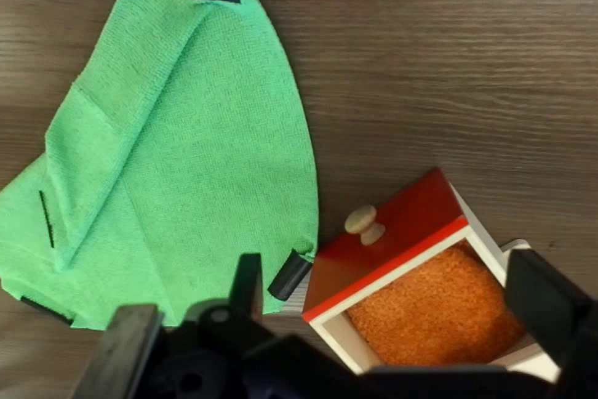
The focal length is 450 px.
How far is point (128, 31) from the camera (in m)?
0.29
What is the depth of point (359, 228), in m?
0.31
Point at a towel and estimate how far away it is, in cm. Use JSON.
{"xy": [169, 187], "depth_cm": 34.0}
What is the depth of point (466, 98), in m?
0.30
